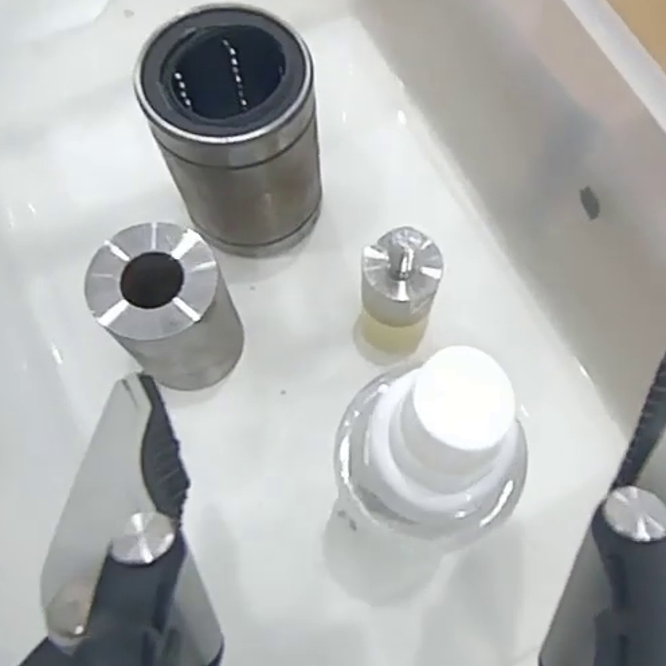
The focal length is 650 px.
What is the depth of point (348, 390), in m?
0.230
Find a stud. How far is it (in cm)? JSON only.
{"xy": [398, 288], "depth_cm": 19.3}
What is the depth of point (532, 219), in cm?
23.1
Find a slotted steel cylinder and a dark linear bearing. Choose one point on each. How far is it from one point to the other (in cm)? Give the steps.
Slotted steel cylinder: at (163, 318), depth ≈ 17.9 cm
Dark linear bearing: at (227, 125), depth ≈ 17.8 cm
Difference across the image ≈ 5.7 cm
Depth difference = 17.9 − 17.8 = 0.1 cm
Distance = √(difference across the image² + depth difference²) = √(5.7² + 0.1²) = 5.7 cm
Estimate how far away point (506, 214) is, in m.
0.242
